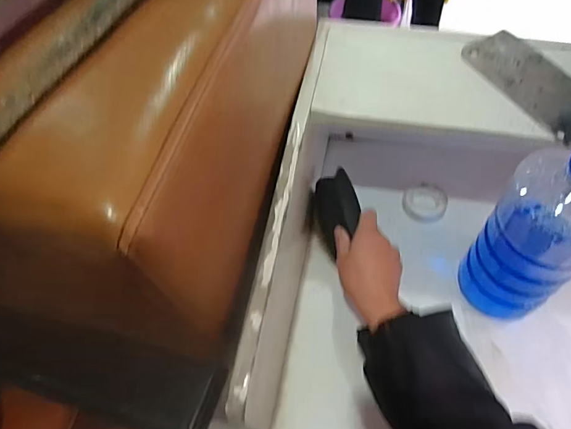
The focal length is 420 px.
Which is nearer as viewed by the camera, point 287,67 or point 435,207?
point 287,67

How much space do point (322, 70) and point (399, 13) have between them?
5.607 ft

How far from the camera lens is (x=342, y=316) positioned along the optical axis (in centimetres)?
52.6

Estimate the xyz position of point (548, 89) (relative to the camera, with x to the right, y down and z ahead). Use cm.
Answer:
(29.0, -13.7, 43.8)

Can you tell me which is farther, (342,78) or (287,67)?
(342,78)

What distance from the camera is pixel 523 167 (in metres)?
0.36

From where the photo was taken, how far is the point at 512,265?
1.321ft

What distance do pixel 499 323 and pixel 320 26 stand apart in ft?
1.40

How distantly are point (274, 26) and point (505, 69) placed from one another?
0.921 ft

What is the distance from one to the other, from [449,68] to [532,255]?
0.764ft

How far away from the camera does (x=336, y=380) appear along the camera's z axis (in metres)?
0.50

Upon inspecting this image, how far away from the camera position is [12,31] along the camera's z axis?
27.0 centimetres

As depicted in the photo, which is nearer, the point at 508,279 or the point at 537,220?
the point at 537,220

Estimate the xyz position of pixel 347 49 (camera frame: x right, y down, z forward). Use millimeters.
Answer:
(77, -201, 502)

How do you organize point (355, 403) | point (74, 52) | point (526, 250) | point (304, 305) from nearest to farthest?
point (74, 52) → point (526, 250) → point (355, 403) → point (304, 305)

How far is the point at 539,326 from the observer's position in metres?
0.49

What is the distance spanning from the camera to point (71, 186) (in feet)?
0.76

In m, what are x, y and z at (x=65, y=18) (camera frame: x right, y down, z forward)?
(-0.137, -0.123, 0.272)

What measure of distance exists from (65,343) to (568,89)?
683 mm

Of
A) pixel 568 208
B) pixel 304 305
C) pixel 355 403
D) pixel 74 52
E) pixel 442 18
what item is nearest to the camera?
pixel 74 52

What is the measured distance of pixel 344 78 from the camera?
0.48 m

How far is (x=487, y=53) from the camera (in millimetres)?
473

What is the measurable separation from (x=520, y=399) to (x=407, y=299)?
16.5cm
